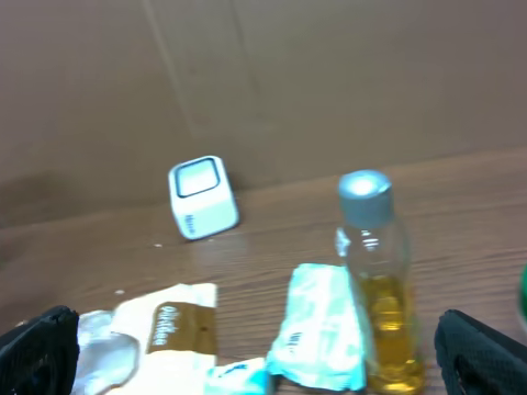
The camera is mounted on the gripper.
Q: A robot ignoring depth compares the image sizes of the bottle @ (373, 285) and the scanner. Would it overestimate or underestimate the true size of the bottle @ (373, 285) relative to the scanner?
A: overestimate
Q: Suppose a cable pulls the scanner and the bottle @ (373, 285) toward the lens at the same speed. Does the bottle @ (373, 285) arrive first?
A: yes
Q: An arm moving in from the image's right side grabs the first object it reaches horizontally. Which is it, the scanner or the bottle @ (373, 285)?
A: the bottle
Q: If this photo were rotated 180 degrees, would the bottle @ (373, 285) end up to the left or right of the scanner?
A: left
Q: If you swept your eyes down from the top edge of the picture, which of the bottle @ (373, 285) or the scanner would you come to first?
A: the scanner
